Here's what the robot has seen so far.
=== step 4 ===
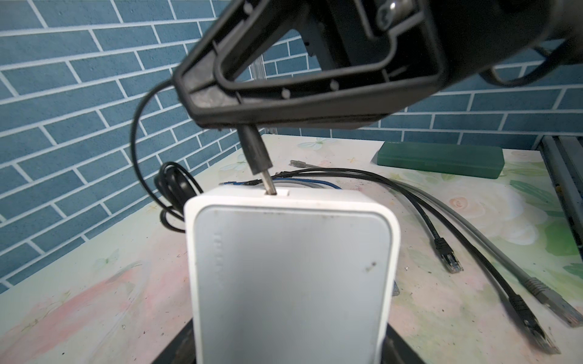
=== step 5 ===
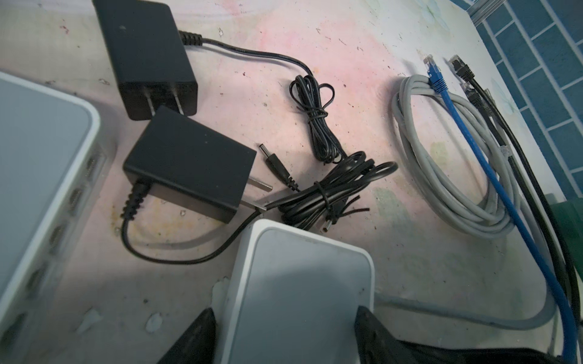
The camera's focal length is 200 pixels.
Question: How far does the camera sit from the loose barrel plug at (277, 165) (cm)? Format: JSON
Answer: {"value_cm": 13.4}

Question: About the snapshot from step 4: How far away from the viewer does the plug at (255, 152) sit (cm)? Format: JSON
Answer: {"value_cm": 7.2}

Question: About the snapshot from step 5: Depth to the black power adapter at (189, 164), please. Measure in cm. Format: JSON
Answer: {"value_cm": 9.1}

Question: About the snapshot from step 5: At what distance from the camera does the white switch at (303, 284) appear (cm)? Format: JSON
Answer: {"value_cm": 9.0}

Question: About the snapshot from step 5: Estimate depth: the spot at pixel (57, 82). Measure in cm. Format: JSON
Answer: {"value_cm": 10.3}

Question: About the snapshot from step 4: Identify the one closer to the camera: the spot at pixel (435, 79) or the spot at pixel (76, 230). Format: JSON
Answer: {"value": "spot at pixel (435, 79)"}

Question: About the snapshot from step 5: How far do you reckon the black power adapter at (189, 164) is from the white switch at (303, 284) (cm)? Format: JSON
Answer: {"value_cm": 7.1}

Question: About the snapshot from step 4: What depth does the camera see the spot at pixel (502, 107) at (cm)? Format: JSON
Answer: {"value_cm": 43.0}

